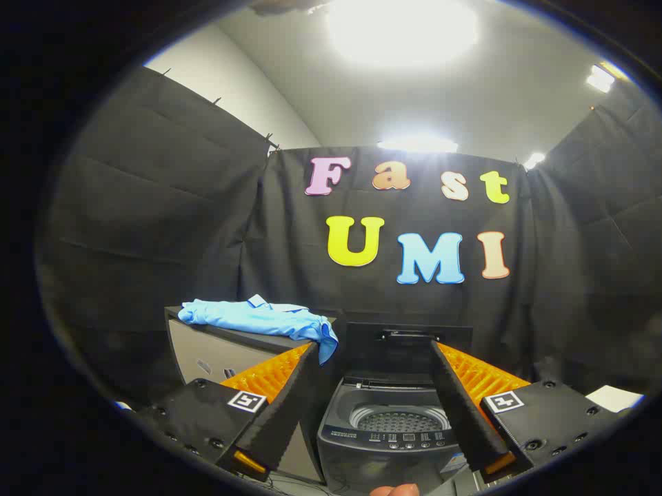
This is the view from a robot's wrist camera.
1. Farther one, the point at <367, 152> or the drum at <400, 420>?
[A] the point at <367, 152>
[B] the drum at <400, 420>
[A] the point at <367, 152>
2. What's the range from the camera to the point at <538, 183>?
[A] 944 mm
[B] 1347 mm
[A] 944 mm
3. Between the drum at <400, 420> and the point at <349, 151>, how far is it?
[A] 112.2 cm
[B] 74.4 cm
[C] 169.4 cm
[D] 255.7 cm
[C] 169.4 cm
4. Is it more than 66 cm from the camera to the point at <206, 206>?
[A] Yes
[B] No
[A] Yes
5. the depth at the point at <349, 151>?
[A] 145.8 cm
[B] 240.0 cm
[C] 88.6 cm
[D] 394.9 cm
[A] 145.8 cm
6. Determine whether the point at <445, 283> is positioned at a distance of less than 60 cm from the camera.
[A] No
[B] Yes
[A] No
